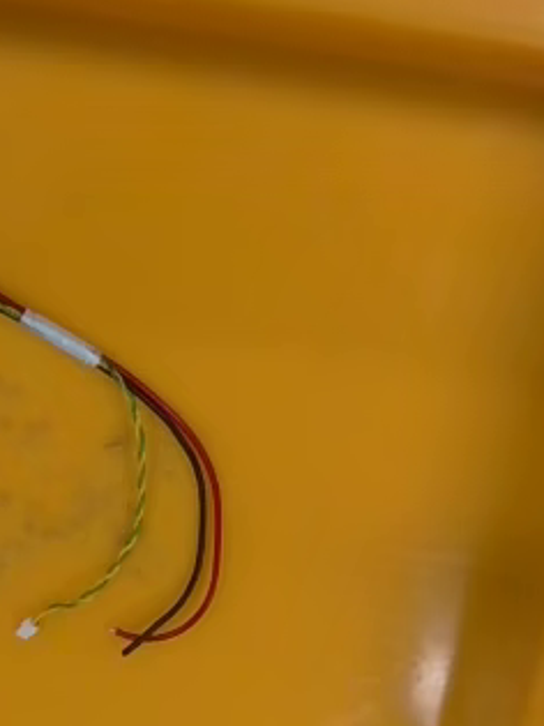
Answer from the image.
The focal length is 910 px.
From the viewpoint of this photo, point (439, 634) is 28cm away.
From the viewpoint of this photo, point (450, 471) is 27cm away.
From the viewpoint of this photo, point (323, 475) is 26cm away.
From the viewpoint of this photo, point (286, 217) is 24cm away.
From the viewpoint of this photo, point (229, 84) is 22cm away.
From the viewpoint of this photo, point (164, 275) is 24cm away.
